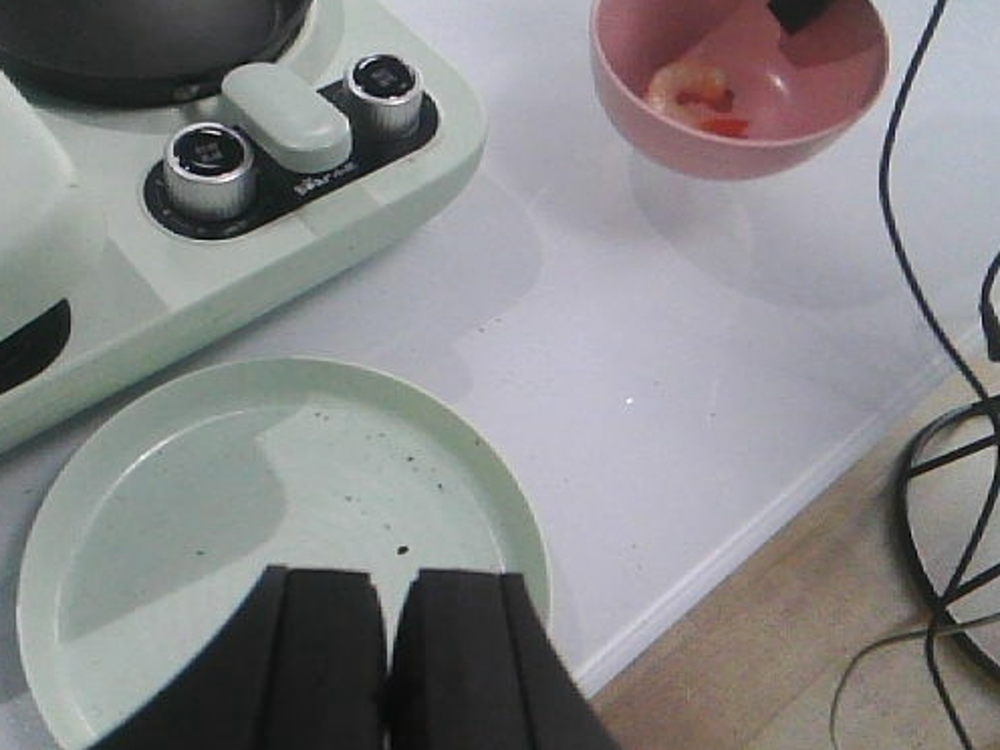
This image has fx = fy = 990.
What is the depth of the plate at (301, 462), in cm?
35.8
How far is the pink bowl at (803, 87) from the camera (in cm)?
47.3
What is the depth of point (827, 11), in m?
0.487
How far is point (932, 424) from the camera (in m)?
1.414
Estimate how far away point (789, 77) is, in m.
0.514
